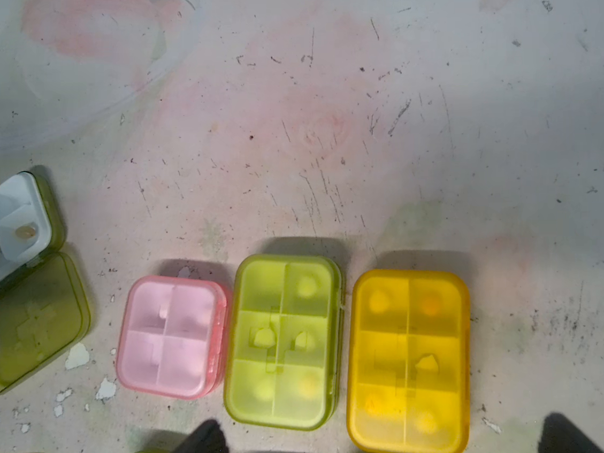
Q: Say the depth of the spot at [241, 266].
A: Roughly 0.251 meters
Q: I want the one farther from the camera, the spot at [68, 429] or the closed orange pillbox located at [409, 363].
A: The spot at [68, 429]
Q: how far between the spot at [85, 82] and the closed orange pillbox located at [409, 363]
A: Roughly 0.347 meters
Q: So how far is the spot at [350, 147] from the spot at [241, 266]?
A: Roughly 0.107 meters
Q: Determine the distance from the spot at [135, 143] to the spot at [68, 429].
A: Roughly 0.206 meters
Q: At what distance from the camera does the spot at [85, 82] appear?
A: Roughly 0.357 meters
